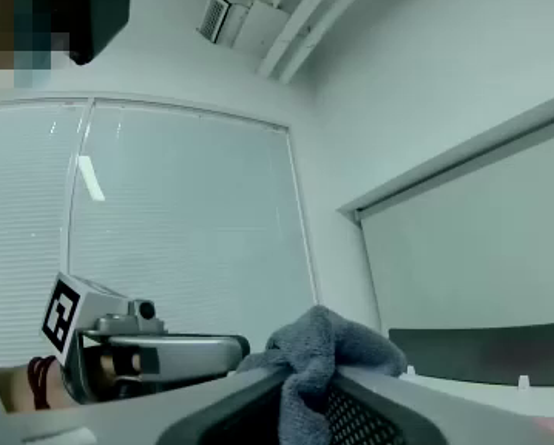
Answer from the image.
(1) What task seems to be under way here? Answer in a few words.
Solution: Handling a cloth, perhaps draping or picking it up
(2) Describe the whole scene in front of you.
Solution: You are in a pale-walled room with large windows or glass panels, some with blinds. A grey-blue cloth is bunched over a light grey edge with dark mesh below it, possibly the back of a chair. To the left, a person's wrist with a dark band is next to a handheld device carrying a black-and-white square marker.
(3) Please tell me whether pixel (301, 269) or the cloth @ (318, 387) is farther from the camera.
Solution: pixel (301, 269)
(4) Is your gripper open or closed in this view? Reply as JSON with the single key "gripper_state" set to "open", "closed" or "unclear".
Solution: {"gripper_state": "unclear"}
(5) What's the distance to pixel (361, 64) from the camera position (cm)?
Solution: 104.0 cm
